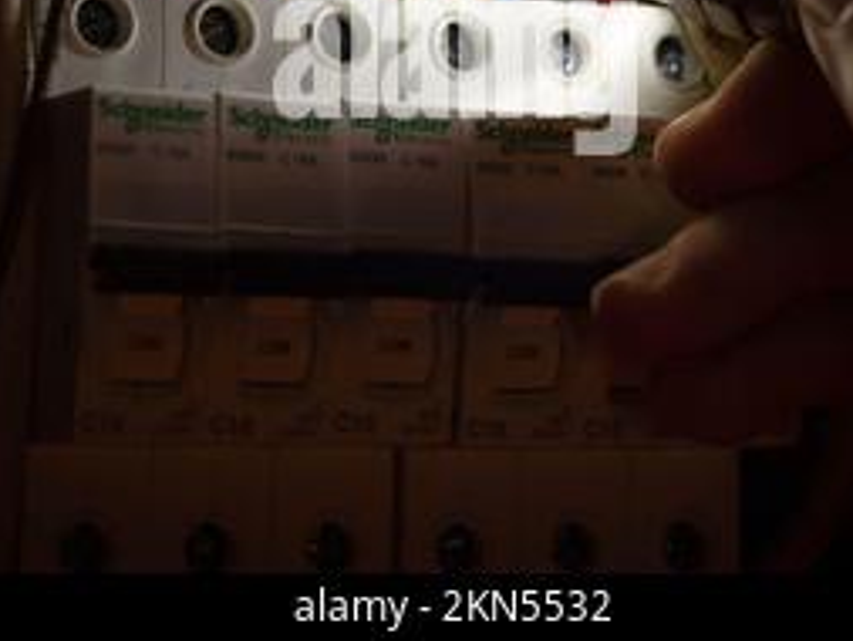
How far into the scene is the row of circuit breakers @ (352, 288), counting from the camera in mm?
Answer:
403mm
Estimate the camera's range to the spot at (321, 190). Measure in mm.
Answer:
405mm
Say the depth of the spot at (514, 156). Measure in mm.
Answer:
416mm
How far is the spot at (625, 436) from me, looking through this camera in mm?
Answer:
419mm
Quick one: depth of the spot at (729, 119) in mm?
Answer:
380mm
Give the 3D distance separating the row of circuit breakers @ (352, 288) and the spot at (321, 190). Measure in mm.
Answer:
16mm
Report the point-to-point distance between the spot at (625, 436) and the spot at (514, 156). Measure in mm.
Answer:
48mm
